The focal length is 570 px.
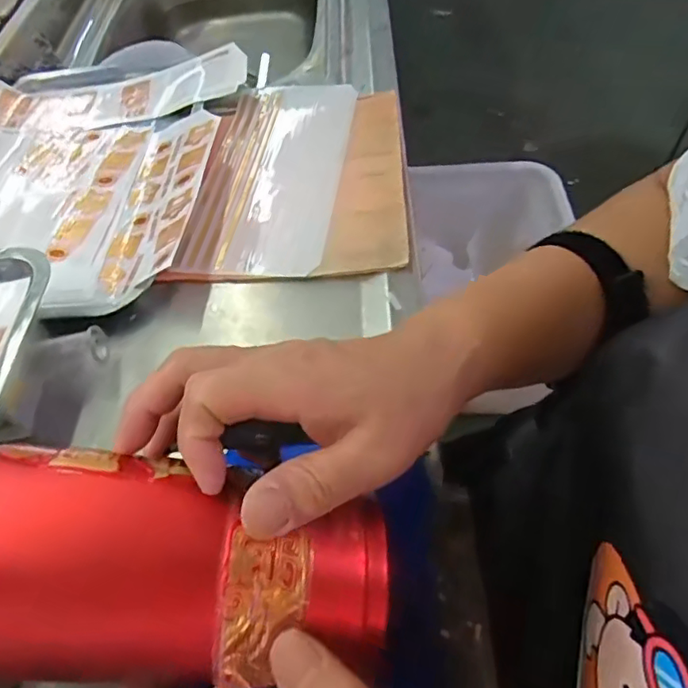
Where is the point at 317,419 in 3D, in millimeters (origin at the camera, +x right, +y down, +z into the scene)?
(-11, 28, 225)

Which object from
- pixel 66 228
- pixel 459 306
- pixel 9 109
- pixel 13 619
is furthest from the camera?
pixel 9 109

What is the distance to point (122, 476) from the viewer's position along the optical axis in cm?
23.1

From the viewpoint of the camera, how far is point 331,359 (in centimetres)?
23.8

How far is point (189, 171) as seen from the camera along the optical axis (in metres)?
0.467

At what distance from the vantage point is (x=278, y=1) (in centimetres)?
86.1

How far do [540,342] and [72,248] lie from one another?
0.386 m

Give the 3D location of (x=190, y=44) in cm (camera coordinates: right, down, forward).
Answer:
(-24.4, -47.7, 84.7)

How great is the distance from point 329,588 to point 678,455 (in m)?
0.143

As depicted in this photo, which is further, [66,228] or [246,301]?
[66,228]

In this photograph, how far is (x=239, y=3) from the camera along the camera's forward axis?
2.823 ft

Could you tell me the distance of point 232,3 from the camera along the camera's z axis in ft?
2.814

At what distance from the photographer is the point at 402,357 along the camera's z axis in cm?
24.6

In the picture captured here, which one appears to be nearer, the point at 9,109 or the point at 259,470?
the point at 259,470

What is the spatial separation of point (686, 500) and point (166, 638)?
0.198 metres

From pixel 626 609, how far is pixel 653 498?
0.165 feet

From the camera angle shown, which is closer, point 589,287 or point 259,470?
point 259,470

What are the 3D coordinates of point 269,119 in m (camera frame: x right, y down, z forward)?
(-0.075, -0.225, 0.548)

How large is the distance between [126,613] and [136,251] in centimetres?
31.1

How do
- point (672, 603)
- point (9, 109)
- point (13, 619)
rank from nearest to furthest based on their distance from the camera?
point (13, 619) → point (672, 603) → point (9, 109)

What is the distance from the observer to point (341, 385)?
0.231m

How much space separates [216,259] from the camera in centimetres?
44.8

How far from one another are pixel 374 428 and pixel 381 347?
0.038 metres
